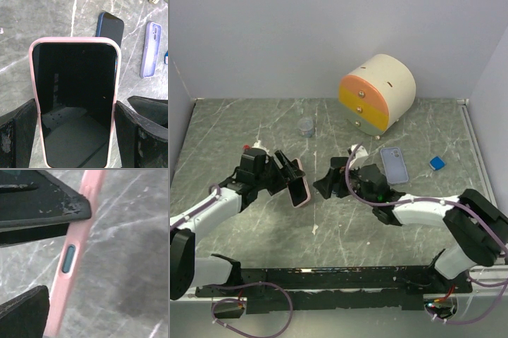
[request] Of the pink phone case at (x=77, y=232) and point (x=126, y=319), which is a longer way from the camera?
[reply] Point (x=126, y=319).
[request] What's the range from the camera to point (x=12, y=302)?
[reply] 12.4 cm.
[request] Which is nearer in depth, point (x=161, y=305) or point (x=25, y=196)?
[reply] Point (x=25, y=196).
[request] Straight-line distance, the pink phone case at (x=77, y=232) to point (x=161, y=305)?
[reply] 11.8 cm.
[request] What is the Euclidean distance between point (x=151, y=325) and point (x=18, y=215)?
[reply] 15.3 cm.
